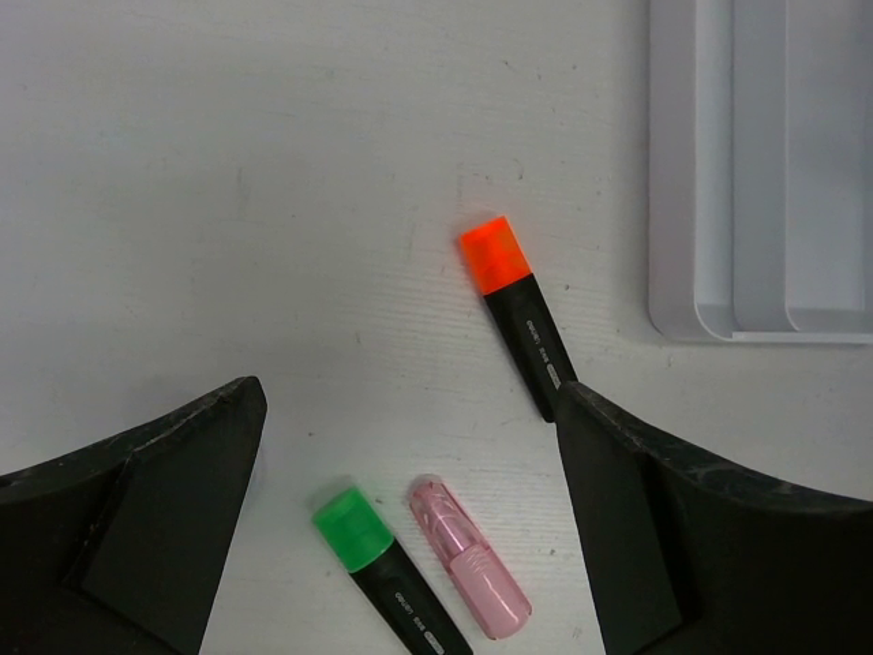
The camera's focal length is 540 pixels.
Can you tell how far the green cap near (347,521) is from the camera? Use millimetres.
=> Approximately 250 mm.
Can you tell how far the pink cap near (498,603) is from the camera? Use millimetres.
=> Approximately 259 mm.
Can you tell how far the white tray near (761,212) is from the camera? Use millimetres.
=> Approximately 269 mm.
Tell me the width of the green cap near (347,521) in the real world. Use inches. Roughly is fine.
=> Around 1 in across.
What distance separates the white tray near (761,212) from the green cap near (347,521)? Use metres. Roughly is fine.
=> Looks like 0.26 m.
